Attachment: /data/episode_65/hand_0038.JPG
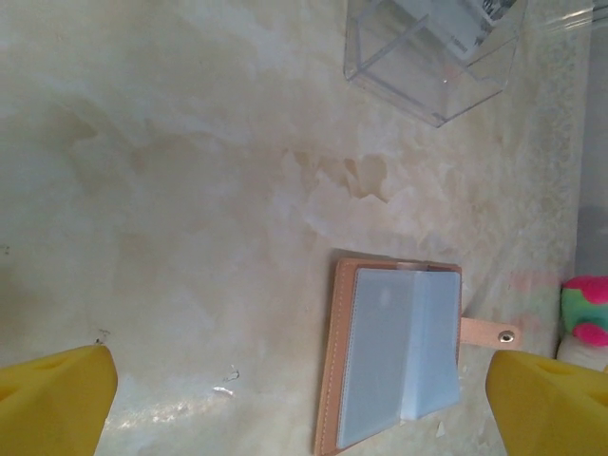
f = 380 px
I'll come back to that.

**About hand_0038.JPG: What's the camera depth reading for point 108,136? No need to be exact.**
12 cm

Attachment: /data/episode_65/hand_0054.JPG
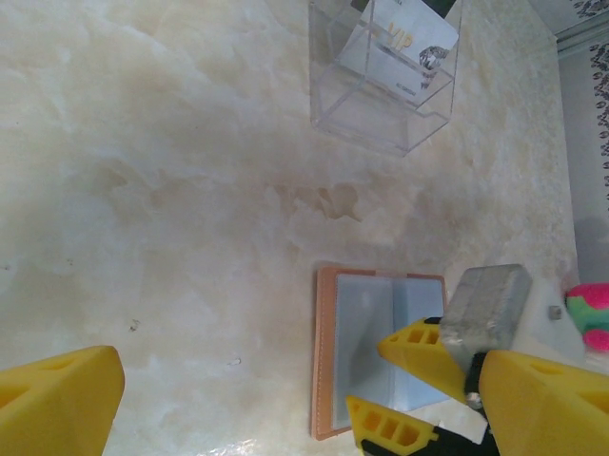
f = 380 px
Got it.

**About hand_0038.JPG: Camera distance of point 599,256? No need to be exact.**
64 cm

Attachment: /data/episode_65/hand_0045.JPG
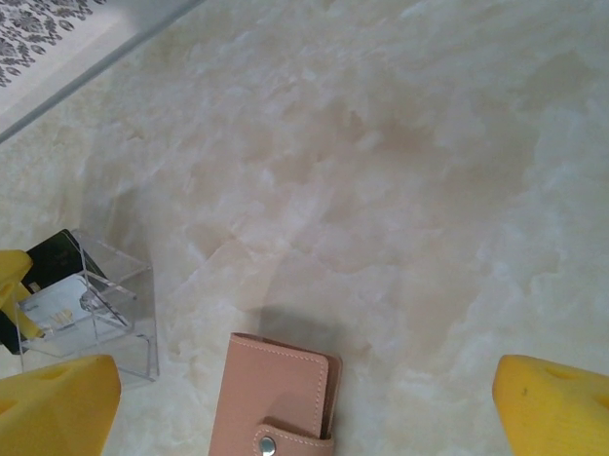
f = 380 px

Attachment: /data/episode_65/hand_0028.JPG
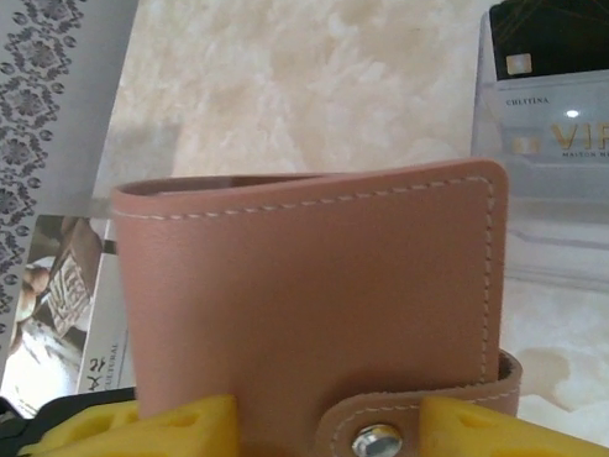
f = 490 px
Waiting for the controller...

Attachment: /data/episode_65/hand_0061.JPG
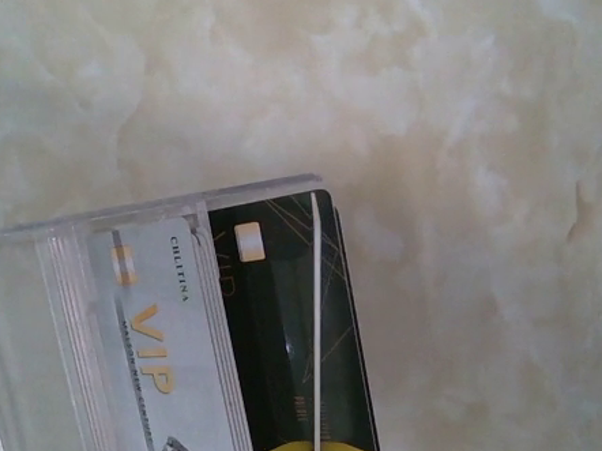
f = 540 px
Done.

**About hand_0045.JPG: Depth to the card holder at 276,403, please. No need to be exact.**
21 cm

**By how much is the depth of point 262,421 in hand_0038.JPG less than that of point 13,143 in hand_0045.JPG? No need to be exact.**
38 cm

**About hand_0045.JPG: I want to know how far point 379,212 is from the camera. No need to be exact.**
23 cm

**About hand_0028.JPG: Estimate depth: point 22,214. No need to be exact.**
59 cm

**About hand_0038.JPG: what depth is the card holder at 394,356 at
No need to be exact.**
22 cm

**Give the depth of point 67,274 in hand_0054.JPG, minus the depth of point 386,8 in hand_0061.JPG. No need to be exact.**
-8 cm

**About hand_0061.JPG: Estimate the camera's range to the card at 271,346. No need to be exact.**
15 cm

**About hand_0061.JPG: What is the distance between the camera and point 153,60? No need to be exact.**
20 cm

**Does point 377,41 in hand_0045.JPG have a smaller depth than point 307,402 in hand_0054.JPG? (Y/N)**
N

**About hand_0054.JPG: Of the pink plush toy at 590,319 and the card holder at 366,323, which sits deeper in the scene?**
the pink plush toy

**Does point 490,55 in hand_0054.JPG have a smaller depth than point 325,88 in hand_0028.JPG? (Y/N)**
N

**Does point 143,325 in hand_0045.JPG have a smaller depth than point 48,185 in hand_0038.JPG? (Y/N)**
N

